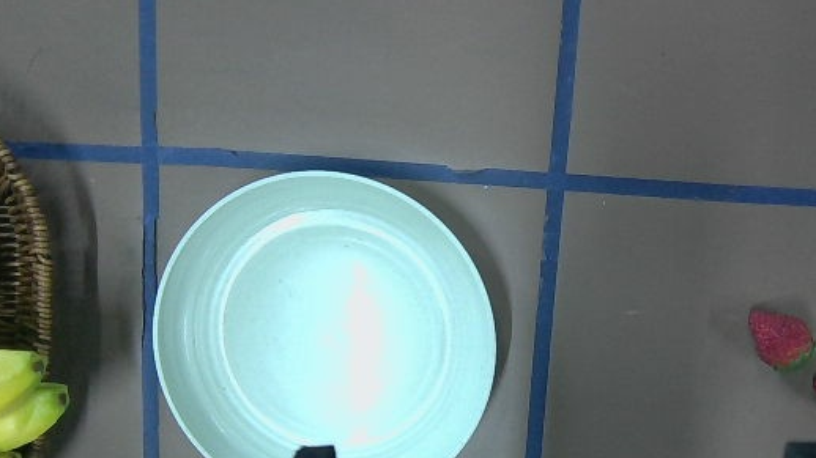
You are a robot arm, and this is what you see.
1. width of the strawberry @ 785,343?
About 31 mm.
